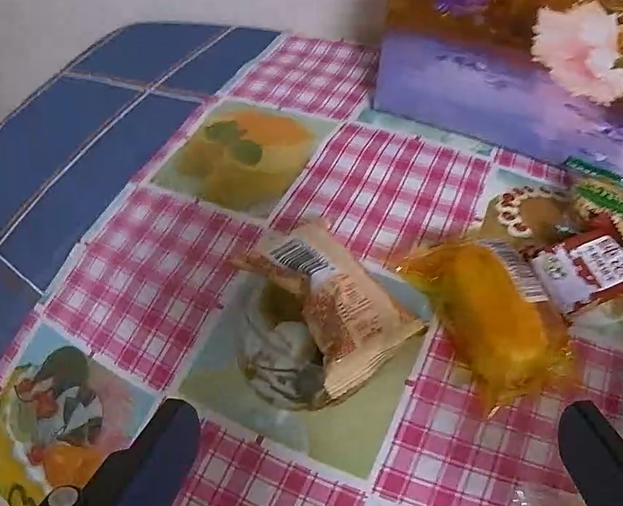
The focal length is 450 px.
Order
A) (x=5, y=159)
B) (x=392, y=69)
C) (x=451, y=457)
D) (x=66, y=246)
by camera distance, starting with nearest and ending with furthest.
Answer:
(x=451, y=457)
(x=66, y=246)
(x=392, y=69)
(x=5, y=159)

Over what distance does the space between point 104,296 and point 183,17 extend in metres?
0.43

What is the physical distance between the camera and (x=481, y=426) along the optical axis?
205mm

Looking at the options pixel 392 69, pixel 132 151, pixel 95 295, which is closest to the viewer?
pixel 95 295

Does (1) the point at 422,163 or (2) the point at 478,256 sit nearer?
(2) the point at 478,256

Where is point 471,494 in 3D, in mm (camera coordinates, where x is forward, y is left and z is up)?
(185, -76, -119)

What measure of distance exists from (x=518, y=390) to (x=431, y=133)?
22.2 cm

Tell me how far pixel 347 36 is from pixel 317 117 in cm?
14.7

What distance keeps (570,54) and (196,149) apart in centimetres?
29.9

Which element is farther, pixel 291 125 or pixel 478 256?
pixel 291 125

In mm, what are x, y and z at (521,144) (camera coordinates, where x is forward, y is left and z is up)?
(314, -162, 88)

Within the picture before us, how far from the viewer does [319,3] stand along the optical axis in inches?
17.11

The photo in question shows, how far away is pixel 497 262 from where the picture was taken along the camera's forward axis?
0.21 metres

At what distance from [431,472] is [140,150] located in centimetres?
33.7

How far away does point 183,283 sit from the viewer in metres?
0.28

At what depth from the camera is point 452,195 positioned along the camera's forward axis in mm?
300

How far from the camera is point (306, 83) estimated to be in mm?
403

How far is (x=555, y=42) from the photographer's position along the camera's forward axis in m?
0.26

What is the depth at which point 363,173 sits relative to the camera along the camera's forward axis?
1.050 ft

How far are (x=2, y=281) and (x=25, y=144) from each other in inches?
7.61

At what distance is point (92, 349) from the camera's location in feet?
0.84

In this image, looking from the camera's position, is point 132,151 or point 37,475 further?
point 132,151

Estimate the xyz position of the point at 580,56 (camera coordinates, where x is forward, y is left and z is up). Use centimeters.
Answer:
(25.2, -18.5, 14.5)
